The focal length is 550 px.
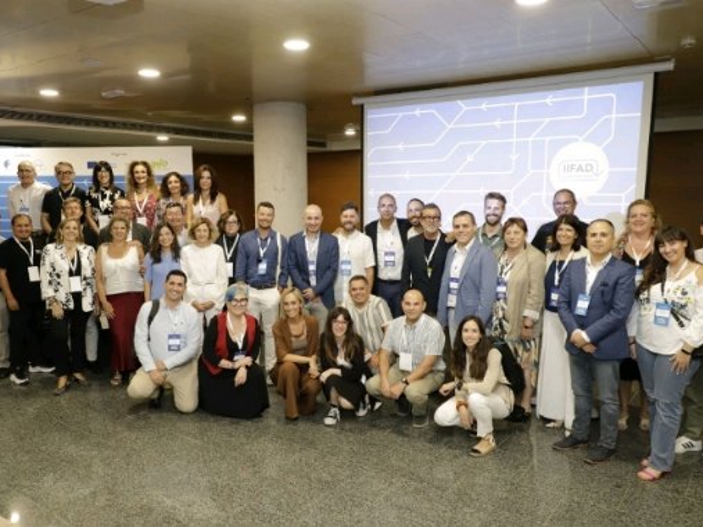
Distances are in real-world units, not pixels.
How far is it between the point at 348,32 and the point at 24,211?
4000mm

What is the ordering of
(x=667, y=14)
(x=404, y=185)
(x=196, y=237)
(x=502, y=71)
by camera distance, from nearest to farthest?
(x=667, y=14), (x=196, y=237), (x=502, y=71), (x=404, y=185)

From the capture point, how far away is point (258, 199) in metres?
7.81

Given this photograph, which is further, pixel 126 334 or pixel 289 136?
pixel 289 136

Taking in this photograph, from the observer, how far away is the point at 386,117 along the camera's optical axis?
6.98 m

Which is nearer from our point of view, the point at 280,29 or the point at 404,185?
the point at 280,29

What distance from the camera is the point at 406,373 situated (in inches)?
167

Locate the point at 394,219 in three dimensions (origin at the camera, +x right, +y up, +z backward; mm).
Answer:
(404, 414, -5229)

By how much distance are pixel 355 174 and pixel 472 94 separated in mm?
8185

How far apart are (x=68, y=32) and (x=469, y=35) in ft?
10.2

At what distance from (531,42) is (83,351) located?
4830 mm

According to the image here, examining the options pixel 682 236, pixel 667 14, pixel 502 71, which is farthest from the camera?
pixel 502 71

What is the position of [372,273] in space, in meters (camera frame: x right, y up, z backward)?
(0.19, -0.10, -5.05)

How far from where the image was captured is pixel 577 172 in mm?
5837

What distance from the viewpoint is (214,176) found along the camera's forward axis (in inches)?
219

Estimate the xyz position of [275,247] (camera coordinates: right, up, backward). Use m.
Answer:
(-0.70, 0.14, -4.97)

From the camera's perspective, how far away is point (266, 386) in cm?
464

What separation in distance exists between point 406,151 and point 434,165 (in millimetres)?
405

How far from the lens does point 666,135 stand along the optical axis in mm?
10291

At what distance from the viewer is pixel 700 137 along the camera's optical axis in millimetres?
10034

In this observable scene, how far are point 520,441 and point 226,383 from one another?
220cm

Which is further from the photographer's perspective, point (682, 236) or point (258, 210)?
point (258, 210)

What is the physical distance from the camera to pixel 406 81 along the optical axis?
625cm
